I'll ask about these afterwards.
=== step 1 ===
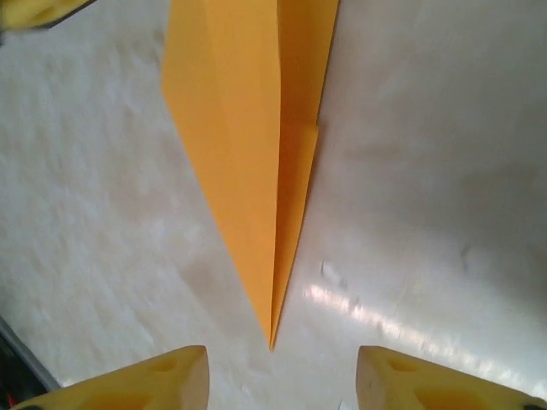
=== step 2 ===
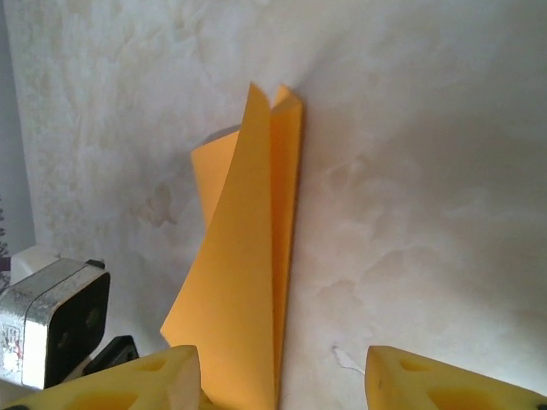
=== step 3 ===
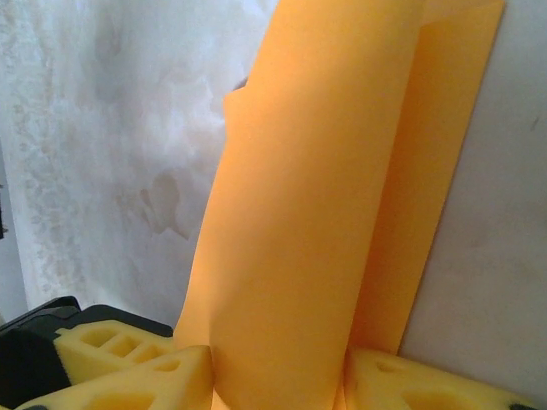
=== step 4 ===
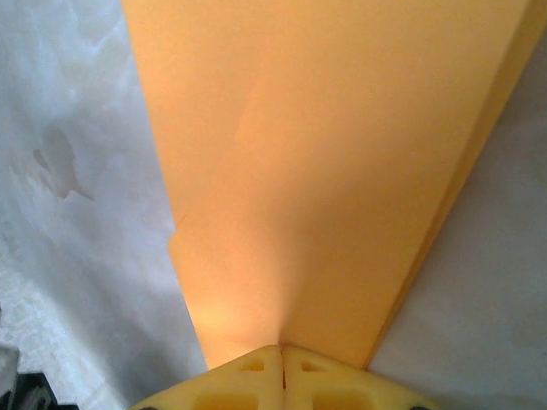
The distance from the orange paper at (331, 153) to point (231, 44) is three centimetres.
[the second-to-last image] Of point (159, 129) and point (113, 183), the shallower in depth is point (159, 129).
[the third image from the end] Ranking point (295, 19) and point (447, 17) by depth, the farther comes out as point (295, 19).
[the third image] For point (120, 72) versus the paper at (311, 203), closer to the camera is the paper at (311, 203).
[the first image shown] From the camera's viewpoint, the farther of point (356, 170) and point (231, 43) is point (231, 43).
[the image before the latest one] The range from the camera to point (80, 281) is thirty-one centimetres.
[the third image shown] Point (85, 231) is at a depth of twenty-eight centimetres.
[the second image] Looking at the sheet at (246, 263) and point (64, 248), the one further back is point (64, 248).
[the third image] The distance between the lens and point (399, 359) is eight centimetres.
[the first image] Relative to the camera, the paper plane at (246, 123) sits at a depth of sixteen centimetres.
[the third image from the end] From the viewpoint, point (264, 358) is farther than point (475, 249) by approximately six centimetres.
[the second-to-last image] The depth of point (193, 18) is thirteen centimetres.
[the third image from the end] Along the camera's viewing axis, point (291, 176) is fifteen centimetres out.
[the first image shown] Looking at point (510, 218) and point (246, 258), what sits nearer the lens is point (510, 218).
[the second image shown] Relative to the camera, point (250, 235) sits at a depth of fourteen centimetres.
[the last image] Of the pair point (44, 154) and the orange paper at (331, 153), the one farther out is point (44, 154).
